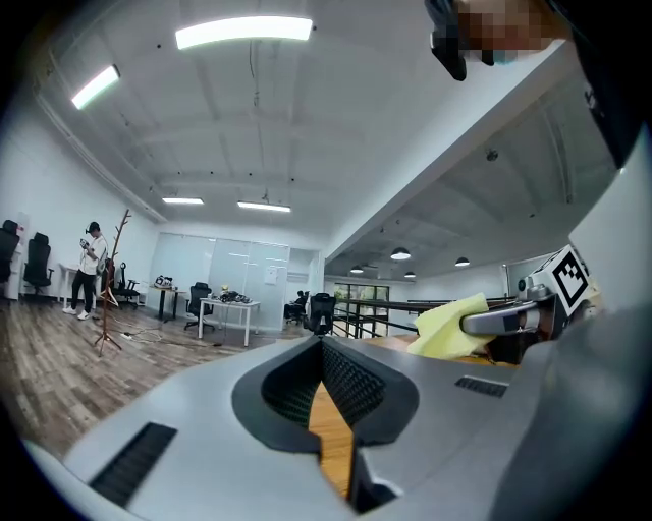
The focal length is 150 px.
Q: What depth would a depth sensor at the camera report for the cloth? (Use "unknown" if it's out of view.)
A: The cloth sits about 15 centimeters away.
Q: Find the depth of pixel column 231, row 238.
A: I'd say 407 centimeters.
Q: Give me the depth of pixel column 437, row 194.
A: It's about 331 centimeters away.
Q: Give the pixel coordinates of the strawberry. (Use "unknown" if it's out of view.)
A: unknown
